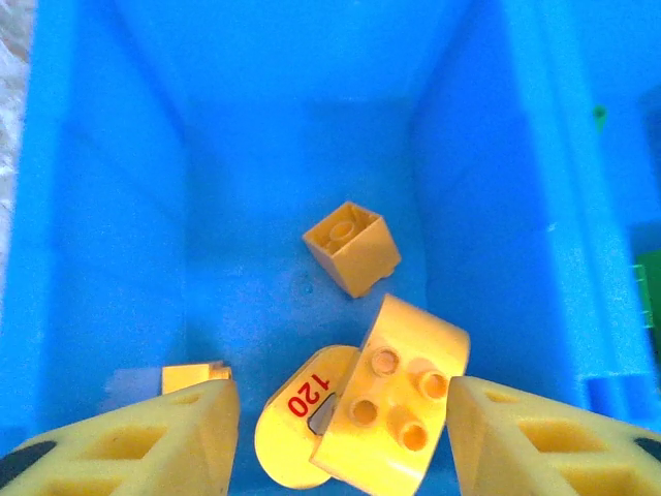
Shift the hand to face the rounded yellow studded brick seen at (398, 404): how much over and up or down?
right: 1.8 centimetres, down: 2.5 centimetres

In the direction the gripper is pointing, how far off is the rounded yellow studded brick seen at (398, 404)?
2.3 centimetres

